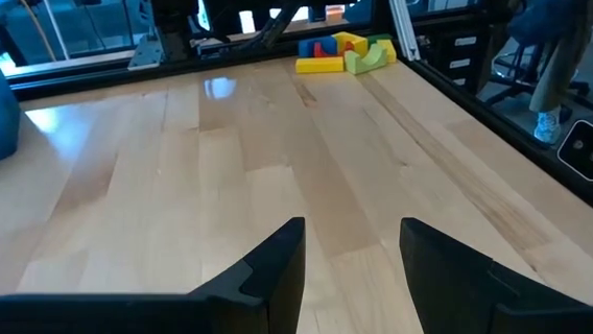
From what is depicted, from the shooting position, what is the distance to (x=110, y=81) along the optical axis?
1.852ft

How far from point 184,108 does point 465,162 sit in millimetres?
368

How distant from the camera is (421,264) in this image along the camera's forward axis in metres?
0.09

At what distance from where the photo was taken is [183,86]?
0.54 meters

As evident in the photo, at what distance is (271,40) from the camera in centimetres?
60.0

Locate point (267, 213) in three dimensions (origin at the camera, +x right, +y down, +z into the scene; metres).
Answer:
(-0.025, 0.042, 0.306)

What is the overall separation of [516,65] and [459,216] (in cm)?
216.7

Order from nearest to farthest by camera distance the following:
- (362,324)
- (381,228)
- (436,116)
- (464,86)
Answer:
(362,324) < (381,228) < (436,116) < (464,86)

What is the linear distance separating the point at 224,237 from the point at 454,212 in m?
0.20

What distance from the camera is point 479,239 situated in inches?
10.24

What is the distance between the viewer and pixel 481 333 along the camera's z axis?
59 millimetres

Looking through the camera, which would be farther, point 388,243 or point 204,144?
point 204,144

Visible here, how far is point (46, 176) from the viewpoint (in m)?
0.38

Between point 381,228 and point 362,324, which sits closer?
point 362,324

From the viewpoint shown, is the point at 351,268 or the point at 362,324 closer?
the point at 362,324

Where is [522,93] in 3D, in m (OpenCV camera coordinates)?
(1.347, -0.439, 1.938)

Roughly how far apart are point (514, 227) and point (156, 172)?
0.35m

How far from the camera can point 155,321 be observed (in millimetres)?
36

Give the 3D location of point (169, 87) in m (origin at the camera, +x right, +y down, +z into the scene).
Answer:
(-0.198, -0.125, 0.543)

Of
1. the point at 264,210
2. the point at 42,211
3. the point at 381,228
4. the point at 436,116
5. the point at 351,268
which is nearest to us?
the point at 351,268

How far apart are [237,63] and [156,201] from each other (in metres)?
0.34

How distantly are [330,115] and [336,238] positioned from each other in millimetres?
201

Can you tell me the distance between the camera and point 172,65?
57.2 centimetres
